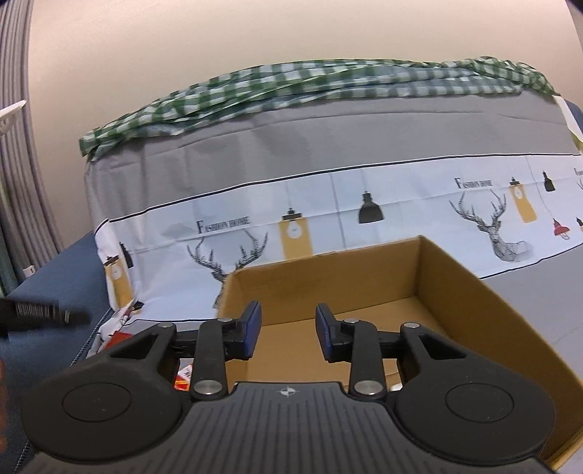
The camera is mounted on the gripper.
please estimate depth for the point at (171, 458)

Roughly 3 cm.

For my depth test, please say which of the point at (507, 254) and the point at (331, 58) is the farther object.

It's the point at (331, 58).

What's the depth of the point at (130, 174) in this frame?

Its depth is about 58 cm.

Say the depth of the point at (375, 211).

I'd estimate 57 cm.

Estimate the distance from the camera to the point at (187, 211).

That's 59 cm.

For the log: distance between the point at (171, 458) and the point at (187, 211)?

Somewhere around 61 cm.

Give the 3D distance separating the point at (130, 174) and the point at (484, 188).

My estimate is 88 cm.

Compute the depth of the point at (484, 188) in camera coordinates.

That's 55 cm.

